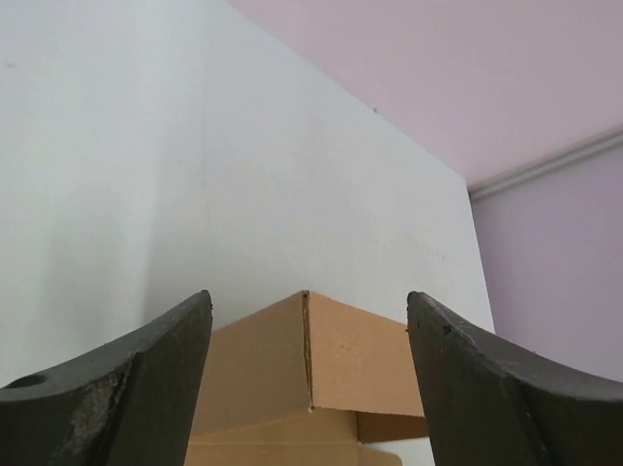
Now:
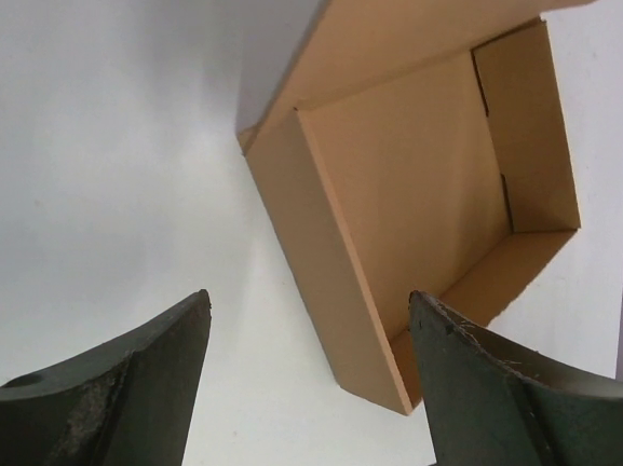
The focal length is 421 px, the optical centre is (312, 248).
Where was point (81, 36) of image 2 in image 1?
hidden
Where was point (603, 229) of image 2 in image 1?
hidden
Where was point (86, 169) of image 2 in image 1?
hidden
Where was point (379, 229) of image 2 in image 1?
[308, 425]
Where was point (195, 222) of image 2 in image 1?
hidden
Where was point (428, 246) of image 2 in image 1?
[345, 429]
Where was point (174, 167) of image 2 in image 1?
hidden
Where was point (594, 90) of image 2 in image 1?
[447, 281]
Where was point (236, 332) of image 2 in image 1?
out of view
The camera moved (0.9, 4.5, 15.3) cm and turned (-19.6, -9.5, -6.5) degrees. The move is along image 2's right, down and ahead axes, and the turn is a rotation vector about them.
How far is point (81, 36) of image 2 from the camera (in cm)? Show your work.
In image 1: hidden, so can't triangulate
Depth by eye: about 19.0 cm
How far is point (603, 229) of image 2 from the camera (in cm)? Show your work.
In image 1: hidden, so can't triangulate
Depth by eye: about 55.1 cm
